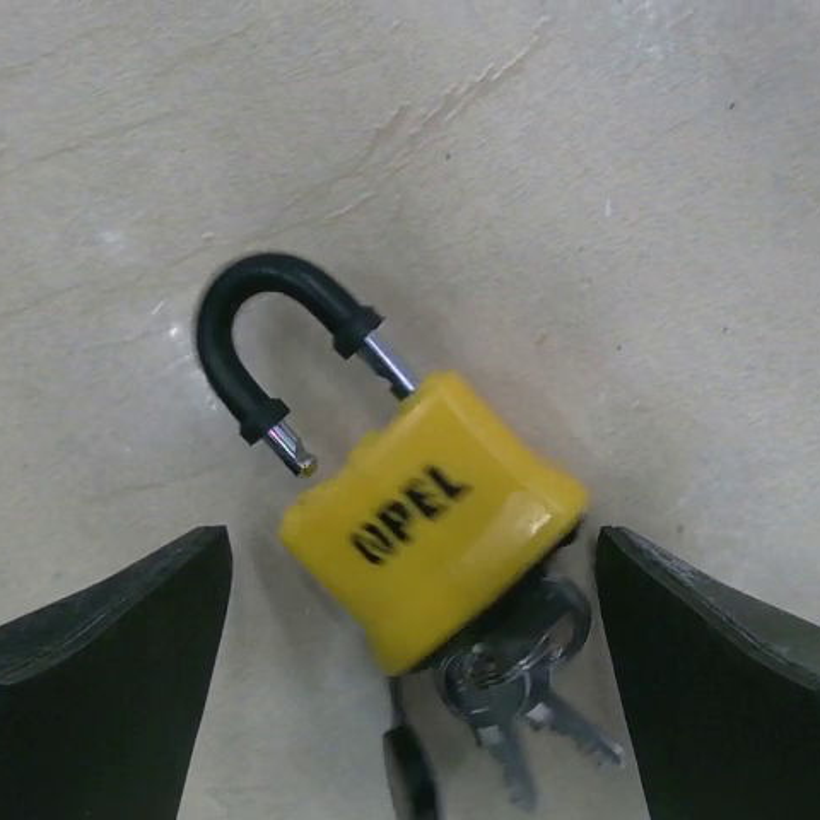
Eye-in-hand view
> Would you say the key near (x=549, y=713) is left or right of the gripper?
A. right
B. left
A.
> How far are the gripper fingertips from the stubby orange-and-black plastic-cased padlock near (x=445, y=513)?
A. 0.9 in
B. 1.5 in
A.
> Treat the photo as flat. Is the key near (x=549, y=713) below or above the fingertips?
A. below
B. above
A.
